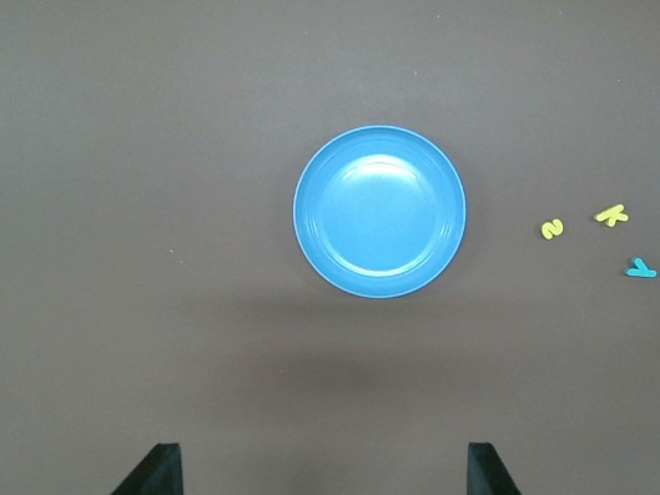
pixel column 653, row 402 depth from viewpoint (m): 0.579
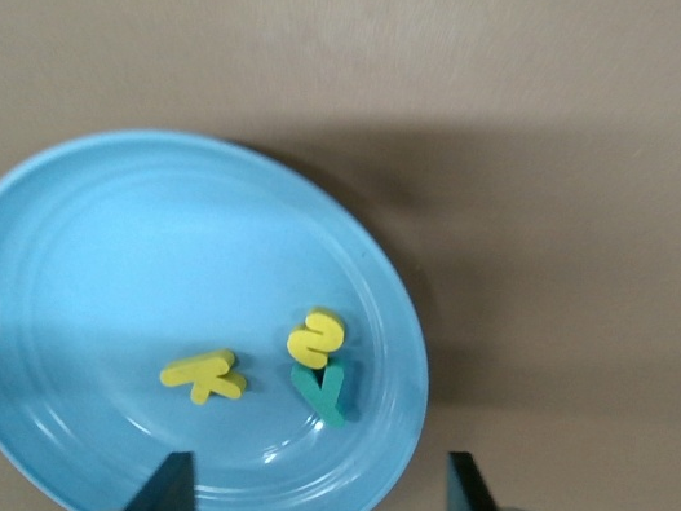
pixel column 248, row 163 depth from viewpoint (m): 0.175
